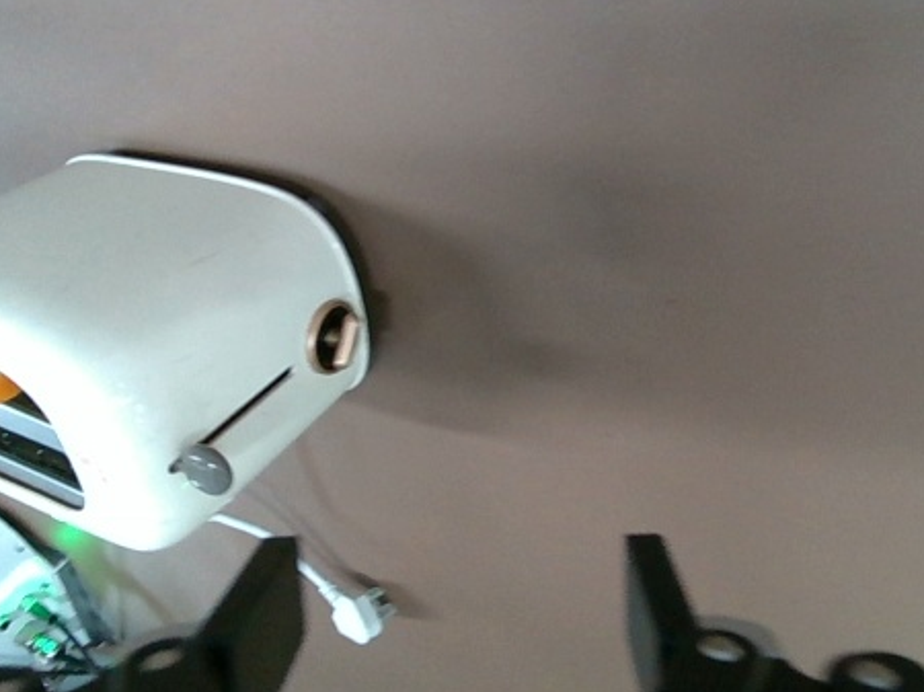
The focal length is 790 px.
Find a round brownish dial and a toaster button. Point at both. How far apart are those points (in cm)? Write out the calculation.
Round brownish dial: at (335, 339), depth ≈ 40.9 cm
Toaster button: at (204, 467), depth ≈ 32.6 cm
Offset across the image ≈ 5.9 cm
Depth offset = 40.9 − 32.6 = 8.3 cm
Distance = √(offset across the image² + depth offset²) = √(5.9² + 8.3²) = 10.2 cm
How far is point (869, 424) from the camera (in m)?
0.34
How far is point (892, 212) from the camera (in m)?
0.29
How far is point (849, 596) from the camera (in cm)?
39.6
